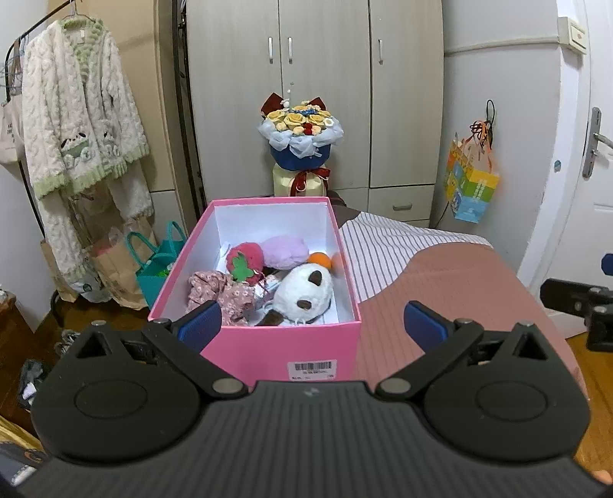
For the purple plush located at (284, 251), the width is 6 cm.
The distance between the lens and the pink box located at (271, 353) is 26 cm.
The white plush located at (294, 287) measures 7 cm across.
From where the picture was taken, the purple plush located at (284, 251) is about 38 cm away.
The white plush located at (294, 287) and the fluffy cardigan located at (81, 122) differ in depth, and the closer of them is the white plush.
